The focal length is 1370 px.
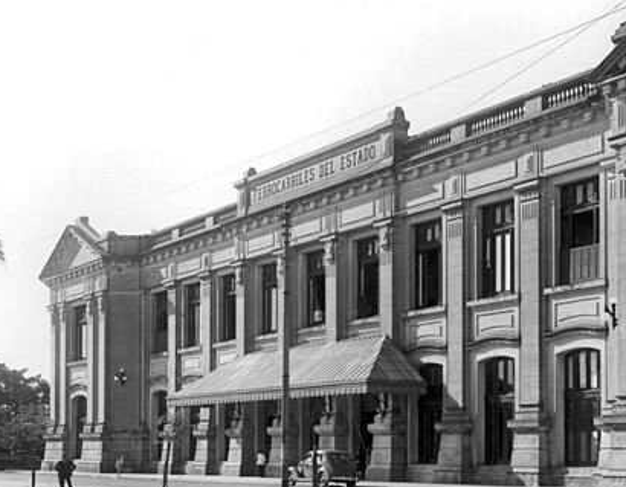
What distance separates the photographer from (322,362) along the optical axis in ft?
158

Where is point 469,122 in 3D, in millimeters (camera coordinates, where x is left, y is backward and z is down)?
(-4946, -43370, -3808)

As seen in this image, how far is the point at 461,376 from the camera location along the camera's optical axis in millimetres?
42581

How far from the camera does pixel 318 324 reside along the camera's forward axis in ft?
169

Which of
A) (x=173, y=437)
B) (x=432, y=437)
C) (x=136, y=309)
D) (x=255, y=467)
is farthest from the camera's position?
(x=136, y=309)

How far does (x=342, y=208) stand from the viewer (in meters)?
49.7

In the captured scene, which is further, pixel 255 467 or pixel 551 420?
pixel 255 467

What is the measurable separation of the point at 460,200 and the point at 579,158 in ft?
19.0

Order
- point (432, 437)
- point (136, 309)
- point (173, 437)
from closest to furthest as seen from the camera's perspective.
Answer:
point (173, 437) → point (432, 437) → point (136, 309)

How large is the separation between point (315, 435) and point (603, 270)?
53.9 ft

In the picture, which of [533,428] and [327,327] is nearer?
[533,428]

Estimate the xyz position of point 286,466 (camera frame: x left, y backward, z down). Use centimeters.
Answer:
(56, -2876, 469)

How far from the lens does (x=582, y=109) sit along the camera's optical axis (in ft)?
124

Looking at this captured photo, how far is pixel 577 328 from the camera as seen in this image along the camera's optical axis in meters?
37.9

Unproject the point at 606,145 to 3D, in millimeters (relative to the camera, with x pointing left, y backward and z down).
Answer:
(-7965, -37082, -2649)

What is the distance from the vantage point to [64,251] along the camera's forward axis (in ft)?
233

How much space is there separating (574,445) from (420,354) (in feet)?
25.5

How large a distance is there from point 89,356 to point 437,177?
1120 inches

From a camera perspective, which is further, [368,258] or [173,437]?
[368,258]

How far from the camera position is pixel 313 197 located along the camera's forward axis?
5114cm

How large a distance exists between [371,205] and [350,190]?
1319 mm

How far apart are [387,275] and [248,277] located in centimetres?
1098

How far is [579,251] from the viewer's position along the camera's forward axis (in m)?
38.5
